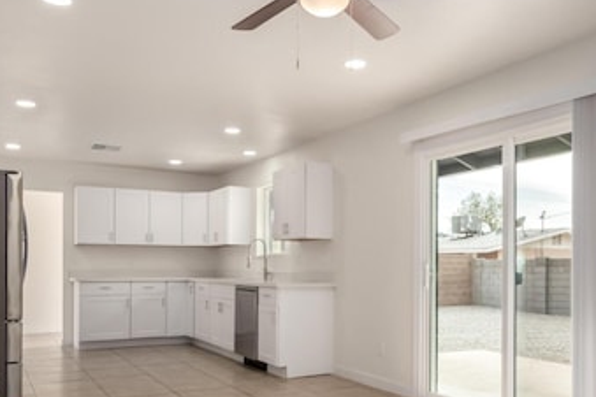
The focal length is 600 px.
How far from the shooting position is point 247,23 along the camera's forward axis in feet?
9.71

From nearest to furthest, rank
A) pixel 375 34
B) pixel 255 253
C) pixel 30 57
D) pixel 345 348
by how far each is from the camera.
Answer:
pixel 375 34, pixel 30 57, pixel 345 348, pixel 255 253

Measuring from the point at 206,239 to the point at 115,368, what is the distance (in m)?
2.76

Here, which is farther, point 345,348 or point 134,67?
point 345,348

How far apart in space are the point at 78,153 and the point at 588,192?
6434mm

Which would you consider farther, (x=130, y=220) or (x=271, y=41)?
(x=130, y=220)

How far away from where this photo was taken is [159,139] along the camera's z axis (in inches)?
280

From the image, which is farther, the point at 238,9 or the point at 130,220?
the point at 130,220

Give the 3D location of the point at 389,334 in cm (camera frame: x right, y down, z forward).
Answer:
(83, 124, 532)

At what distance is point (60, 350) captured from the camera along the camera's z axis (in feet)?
26.2

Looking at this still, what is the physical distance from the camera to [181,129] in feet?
21.5

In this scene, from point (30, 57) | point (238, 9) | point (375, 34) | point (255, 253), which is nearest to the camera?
point (375, 34)

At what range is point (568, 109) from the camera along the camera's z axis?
3.75 meters

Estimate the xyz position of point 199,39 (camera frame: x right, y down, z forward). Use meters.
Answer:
(-0.61, -1.00, 3.99)

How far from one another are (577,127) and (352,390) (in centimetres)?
303

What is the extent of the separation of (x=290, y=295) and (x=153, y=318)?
3.11 m

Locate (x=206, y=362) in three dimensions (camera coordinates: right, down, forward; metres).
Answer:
(-1.06, 1.92, 6.96)

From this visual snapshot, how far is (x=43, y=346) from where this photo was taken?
8.35 meters

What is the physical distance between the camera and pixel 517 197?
419cm

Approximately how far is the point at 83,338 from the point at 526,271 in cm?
600

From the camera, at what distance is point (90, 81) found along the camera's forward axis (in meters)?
4.93

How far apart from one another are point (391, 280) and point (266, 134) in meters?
2.28

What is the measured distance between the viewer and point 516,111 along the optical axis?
406 centimetres
